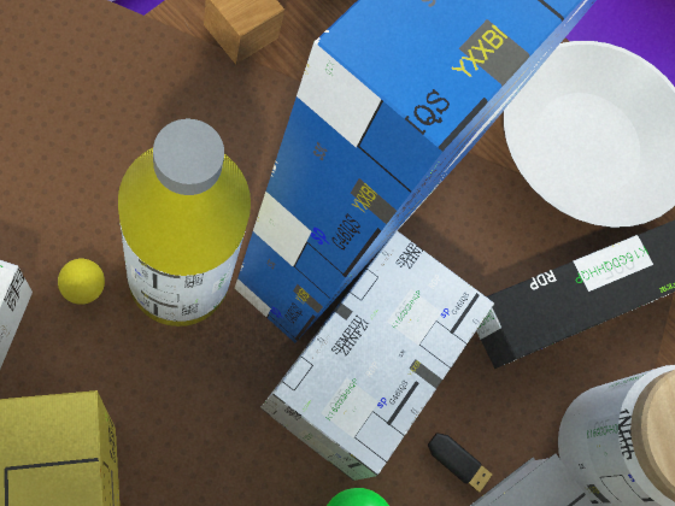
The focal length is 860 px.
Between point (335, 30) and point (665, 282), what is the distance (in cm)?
38.0

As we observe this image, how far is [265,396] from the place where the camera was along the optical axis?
1.760ft

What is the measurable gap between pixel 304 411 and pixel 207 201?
0.487 feet

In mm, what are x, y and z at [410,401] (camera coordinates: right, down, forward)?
(41, 84, 488)

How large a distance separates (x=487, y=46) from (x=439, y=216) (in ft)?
1.049

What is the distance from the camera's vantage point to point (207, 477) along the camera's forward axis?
0.515m

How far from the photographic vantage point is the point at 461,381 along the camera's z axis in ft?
1.852

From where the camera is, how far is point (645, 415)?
0.473 metres

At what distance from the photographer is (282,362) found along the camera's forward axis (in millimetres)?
545

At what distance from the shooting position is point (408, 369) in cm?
49.4

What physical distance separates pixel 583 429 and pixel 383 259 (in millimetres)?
158

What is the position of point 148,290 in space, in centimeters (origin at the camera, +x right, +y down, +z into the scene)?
(-10.5, 2.1, 47.3)

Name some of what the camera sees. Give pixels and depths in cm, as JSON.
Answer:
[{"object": "bottle", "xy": [182, 223], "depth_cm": 38.8}, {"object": "box", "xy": [398, 116], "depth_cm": 26.8}]

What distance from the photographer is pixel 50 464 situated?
34.7cm

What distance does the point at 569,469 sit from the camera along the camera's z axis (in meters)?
0.546
